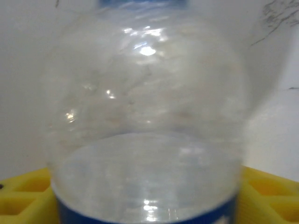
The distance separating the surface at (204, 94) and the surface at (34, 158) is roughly 0.091 meters.
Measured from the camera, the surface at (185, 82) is 0.082 meters away.
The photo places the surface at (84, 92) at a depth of 0.085 meters.
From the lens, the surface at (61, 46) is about 0.081 meters away.
